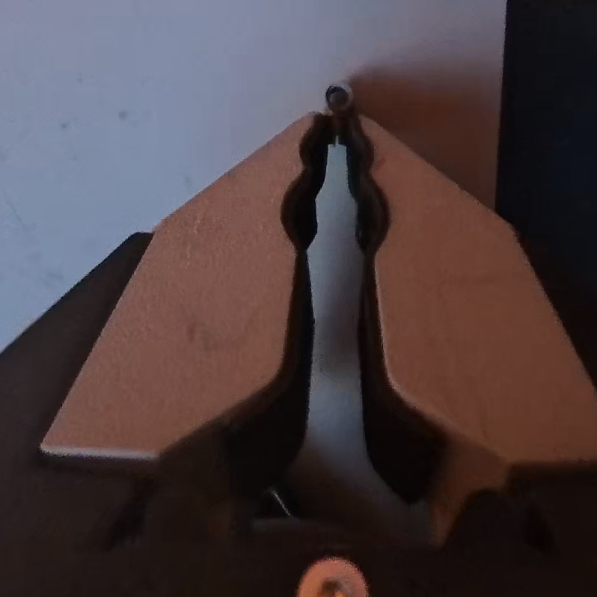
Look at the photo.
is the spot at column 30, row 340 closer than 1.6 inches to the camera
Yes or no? no
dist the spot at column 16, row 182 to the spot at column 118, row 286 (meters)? 0.087
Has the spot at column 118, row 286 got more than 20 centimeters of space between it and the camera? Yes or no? no
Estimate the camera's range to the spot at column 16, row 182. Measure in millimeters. 157
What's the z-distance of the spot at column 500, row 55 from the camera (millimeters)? 144
